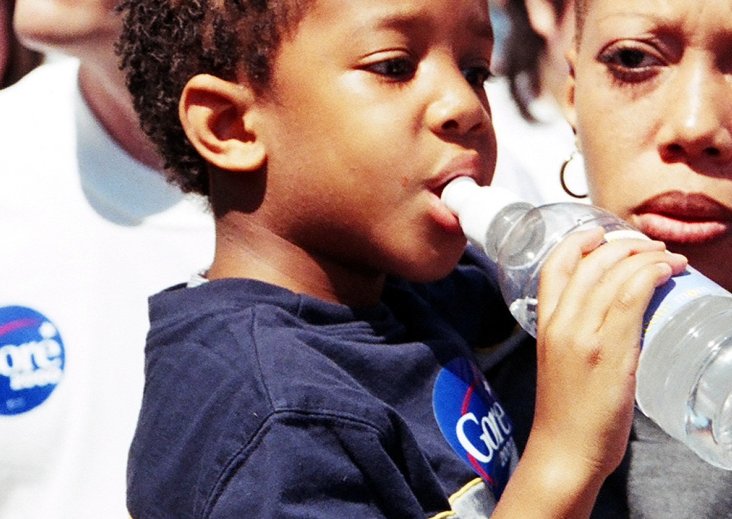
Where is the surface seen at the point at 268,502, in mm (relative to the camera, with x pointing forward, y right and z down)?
(1948, -102, 253)

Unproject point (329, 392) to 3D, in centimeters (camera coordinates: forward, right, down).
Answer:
(204, -4, 15)

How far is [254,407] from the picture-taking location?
2019mm

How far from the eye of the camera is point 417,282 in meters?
2.34

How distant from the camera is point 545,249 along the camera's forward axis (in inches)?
82.6

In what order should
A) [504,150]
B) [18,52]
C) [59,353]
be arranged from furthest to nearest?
[18,52] → [504,150] → [59,353]

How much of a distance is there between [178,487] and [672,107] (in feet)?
2.42

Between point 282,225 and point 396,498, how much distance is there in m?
0.42

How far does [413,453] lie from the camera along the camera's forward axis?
2.08 metres

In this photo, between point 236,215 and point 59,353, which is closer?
point 236,215

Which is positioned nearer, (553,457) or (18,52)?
(553,457)

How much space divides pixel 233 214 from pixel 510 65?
104 inches

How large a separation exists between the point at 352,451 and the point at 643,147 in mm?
548

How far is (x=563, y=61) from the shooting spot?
4.09 metres

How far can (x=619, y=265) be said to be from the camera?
77.7 inches

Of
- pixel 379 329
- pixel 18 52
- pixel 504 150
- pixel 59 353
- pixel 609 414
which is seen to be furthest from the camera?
pixel 18 52

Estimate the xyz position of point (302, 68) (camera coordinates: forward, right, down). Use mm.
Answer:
(2248, -77, -232)

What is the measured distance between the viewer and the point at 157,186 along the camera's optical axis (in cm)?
317

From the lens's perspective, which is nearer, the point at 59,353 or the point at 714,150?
the point at 714,150

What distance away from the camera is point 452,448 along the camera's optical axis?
2.16m

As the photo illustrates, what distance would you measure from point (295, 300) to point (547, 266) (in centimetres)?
34

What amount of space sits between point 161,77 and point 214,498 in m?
0.69

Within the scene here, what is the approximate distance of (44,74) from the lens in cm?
346
